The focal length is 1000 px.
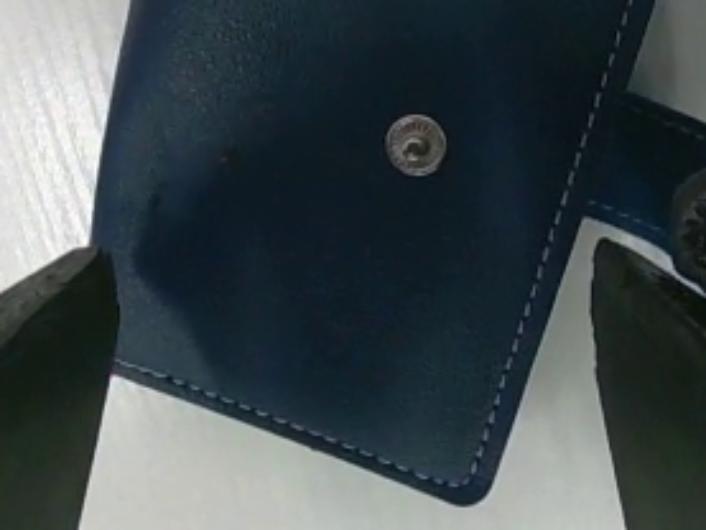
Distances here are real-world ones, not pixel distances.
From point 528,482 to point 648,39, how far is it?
0.261 feet

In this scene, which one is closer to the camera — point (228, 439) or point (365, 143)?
point (365, 143)

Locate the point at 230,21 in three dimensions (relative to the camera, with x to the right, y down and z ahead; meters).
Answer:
(-0.018, -0.036, 0.145)

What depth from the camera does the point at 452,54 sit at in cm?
14.0

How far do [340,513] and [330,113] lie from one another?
81 millimetres

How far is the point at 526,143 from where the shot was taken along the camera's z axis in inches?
5.60

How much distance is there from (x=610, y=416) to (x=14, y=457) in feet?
0.253

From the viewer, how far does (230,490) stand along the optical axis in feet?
0.635

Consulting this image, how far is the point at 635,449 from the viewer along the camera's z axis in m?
0.127

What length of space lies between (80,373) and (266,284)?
3.5 centimetres

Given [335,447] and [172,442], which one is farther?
[172,442]

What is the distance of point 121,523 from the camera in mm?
201

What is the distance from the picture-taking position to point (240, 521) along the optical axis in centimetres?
19.5

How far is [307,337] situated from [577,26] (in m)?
0.063

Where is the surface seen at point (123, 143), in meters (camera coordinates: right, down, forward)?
(-0.036, -0.019, 0.156)

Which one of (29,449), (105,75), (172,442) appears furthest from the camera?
(172,442)

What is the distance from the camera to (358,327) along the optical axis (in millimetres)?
156

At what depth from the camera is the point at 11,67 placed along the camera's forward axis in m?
0.174

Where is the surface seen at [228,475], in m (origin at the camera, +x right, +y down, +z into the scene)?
(-0.023, 0.039, 0.192)

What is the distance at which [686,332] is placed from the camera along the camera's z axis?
0.359 feet

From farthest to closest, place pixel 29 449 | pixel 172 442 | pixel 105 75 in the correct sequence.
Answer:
pixel 172 442 → pixel 105 75 → pixel 29 449

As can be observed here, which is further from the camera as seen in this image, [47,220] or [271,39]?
[47,220]
